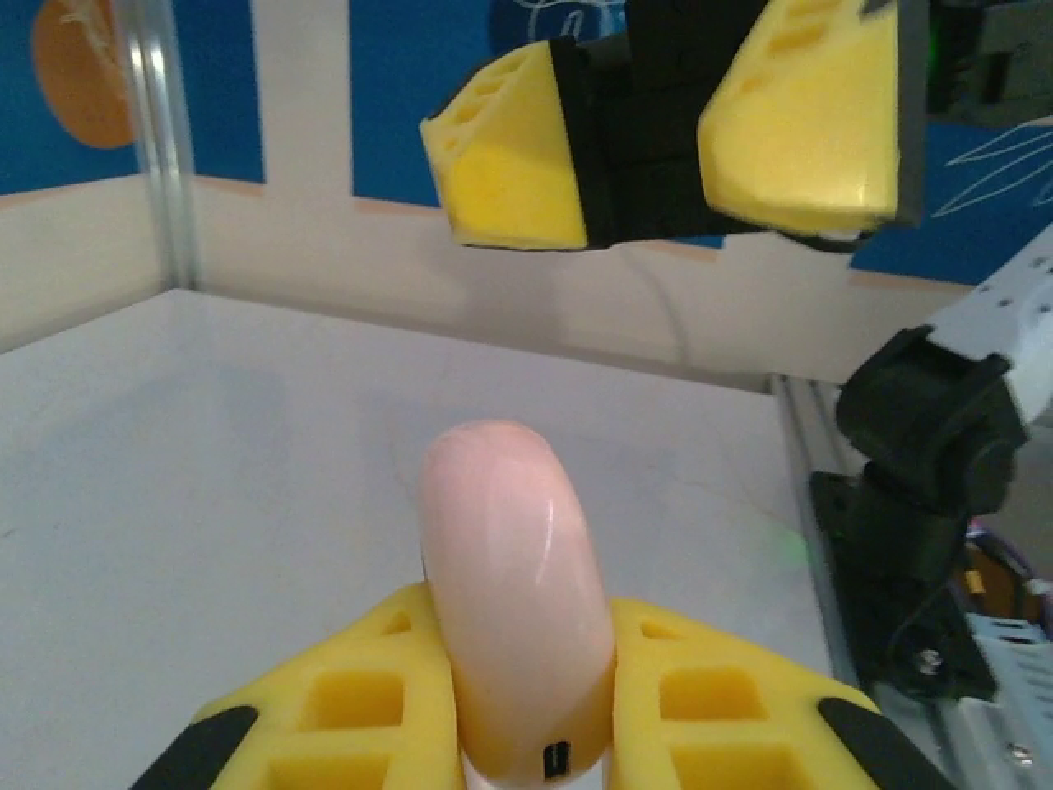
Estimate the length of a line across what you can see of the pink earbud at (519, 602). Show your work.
Actual size ~ 1.9 cm
Endpoints: (439, 619), (603, 585)
Size in pixels = sqrt((603 - 439)**2 + (619 - 585)**2) = 167 px
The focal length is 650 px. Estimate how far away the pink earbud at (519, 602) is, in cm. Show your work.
Distance = focal length * actual size / size in pixels = 650 * 1.9 / 167 = 7.4 cm
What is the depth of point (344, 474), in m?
0.47
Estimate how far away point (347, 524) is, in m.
0.42
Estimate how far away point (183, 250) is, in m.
0.80
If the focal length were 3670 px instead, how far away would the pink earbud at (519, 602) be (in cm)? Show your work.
Distance = focal length * actual size / size in pixels = 3670 * 1.9 / 167 = 41.8 cm
